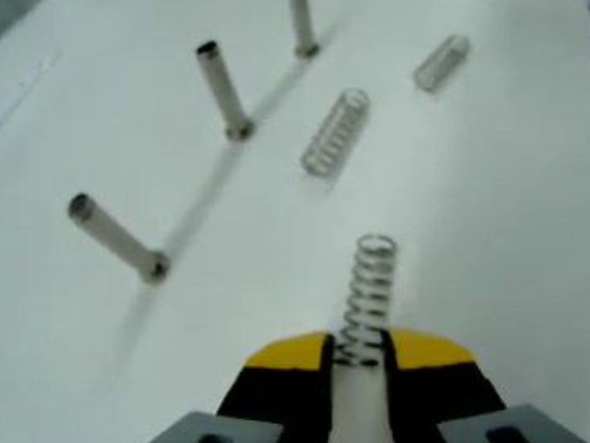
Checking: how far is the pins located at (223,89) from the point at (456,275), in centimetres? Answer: around 13.5 cm
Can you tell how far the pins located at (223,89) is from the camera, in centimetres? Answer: around 15.6 cm
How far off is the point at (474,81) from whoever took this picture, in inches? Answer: around 6.9 in
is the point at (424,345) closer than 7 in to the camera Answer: yes
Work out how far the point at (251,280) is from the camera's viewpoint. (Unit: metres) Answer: around 0.145 m
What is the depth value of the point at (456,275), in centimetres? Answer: around 12.8 cm
